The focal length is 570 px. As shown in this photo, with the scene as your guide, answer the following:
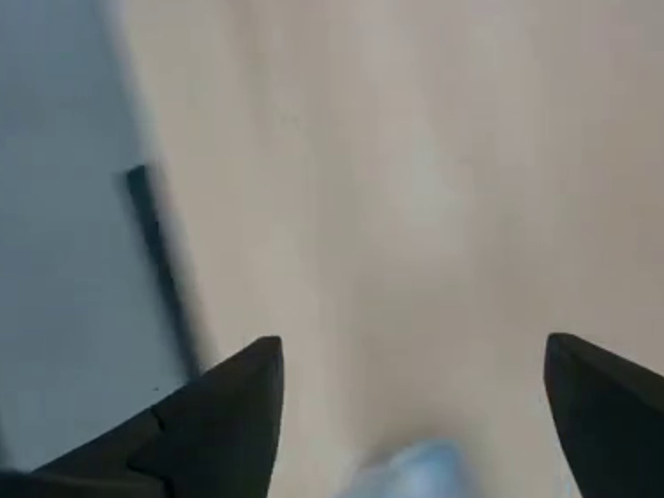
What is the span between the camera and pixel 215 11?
227 mm

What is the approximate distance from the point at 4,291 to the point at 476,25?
1.513 m

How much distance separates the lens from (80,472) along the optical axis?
0.059m

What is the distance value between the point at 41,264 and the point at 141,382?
39.0 centimetres

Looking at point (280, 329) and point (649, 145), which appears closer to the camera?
point (280, 329)

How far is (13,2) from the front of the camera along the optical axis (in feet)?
4.651

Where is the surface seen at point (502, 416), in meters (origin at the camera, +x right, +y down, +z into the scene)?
(0.063, 0.062, 0.205)

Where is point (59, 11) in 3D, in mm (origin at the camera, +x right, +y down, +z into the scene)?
(-637, -556, 1373)

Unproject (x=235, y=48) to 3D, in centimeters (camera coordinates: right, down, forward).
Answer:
(-3.7, -7.8, 22.5)

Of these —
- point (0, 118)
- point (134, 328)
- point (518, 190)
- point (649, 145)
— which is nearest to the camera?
point (518, 190)

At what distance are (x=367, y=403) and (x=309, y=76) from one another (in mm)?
125

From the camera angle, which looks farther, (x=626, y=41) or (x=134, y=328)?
(x=134, y=328)

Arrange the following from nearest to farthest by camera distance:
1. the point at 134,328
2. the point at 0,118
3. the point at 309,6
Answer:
the point at 309,6, the point at 134,328, the point at 0,118

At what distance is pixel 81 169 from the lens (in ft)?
4.499

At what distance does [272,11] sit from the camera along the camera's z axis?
22.0 centimetres

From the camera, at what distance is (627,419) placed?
0.076m

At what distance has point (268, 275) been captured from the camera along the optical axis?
224 mm

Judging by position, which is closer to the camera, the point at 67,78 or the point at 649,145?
the point at 649,145

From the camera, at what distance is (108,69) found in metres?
1.336

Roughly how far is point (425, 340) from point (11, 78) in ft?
5.039

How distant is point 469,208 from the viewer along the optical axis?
8.80 inches

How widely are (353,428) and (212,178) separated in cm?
11.2

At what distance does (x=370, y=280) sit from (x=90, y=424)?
1387 millimetres
